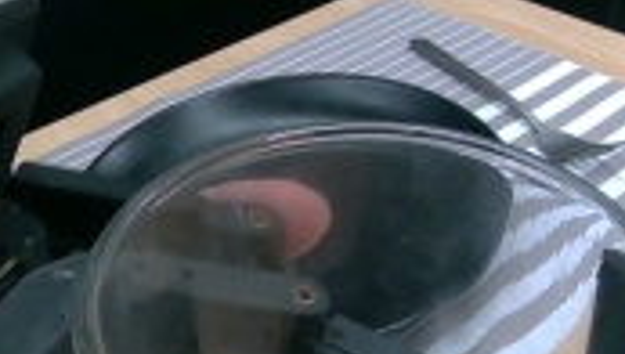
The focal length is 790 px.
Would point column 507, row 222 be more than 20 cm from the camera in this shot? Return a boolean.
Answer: False
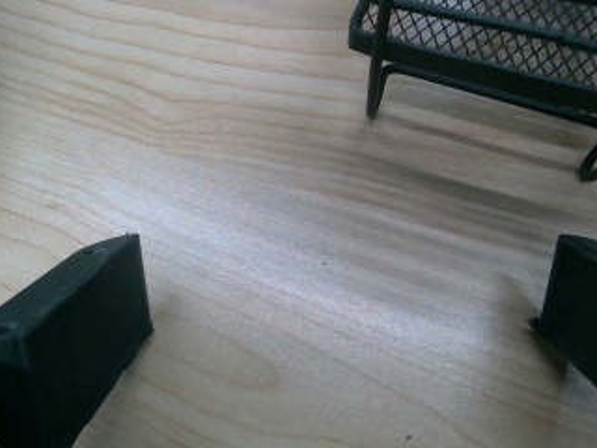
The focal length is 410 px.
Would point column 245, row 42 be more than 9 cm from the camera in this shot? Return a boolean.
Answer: True
